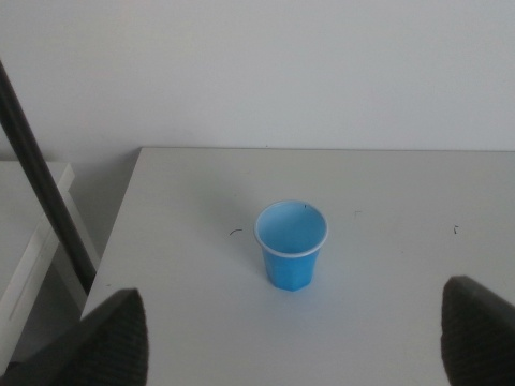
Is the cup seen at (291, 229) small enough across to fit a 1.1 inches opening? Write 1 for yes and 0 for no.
0
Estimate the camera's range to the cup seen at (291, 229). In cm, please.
The depth is 50.7 centimeters.
